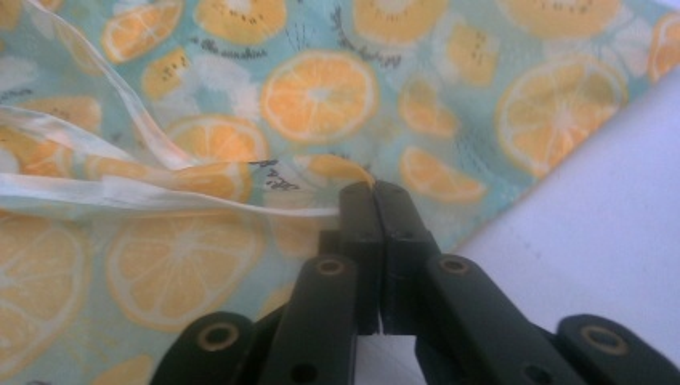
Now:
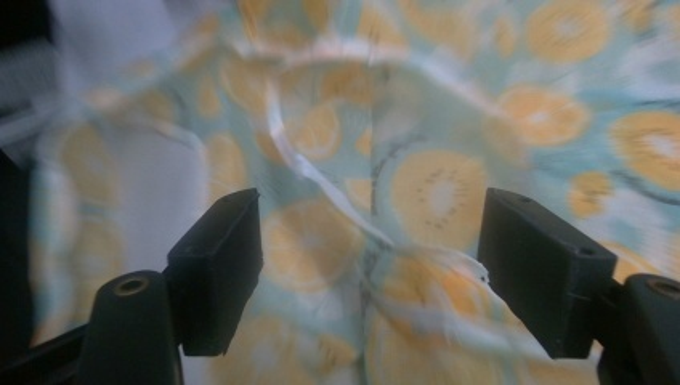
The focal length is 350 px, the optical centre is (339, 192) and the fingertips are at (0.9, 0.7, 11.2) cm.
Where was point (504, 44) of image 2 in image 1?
out of view
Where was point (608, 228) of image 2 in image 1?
[195, 100]
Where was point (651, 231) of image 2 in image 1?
[239, 88]
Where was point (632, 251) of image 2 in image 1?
[227, 113]
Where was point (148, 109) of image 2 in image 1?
out of view
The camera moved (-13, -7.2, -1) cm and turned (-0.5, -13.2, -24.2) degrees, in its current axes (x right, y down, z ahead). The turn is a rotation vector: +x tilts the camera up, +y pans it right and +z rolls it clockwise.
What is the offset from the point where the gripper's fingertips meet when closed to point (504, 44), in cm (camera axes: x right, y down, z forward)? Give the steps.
In image 1: out of view, so can't triangulate
Estimated depth ≈ 21.8 cm
Right of the camera = (x - centre x) * depth / focal length = (504 - 339) * 21.8 / 350 = 10.3 cm
Down from the camera = (y - centre y) * depth / focal length = (44 - 192) * 21.8 / 350 = -9.2 cm
From the fingertips = (right, down, depth) - fingertips = (10.3, -9.2, 21.8) - (0.9, 0.7, 11.2) = (9.4, -9.9, 10.6) cm
If I closed now, would that point be between the fingertips? no
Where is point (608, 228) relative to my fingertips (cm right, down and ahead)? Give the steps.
In image 1: (195, 100)
Lens distortion: small
With the camera's turn undone = (195, 100) rotated by (0.5, 13.2, 24.2) degrees = (327, 69)
Parallax in x = 327 - 608 = -281 px
Pixels from centre = 327 - 339 = -12 px
Depth = (focal length * move right - pixels from centre * move ahead) / parallax = (350 * (-13) - (-12) * (-1)) / (-281) = (-4550 - 12) / (-281) = -4562 / (-281) = 16.2 cm
Right of the camera ≈ 12.6 cm
Down from the camera ≈ 1.7 cm
From the fingertips = (right, down, depth) - fingertips = (12.6, 1.7, 16.2) - (0.9, 0.7, 11.2) = (11.7, 1.0, 5.0) cm
If I closed now, would that point be between the fingertips? no
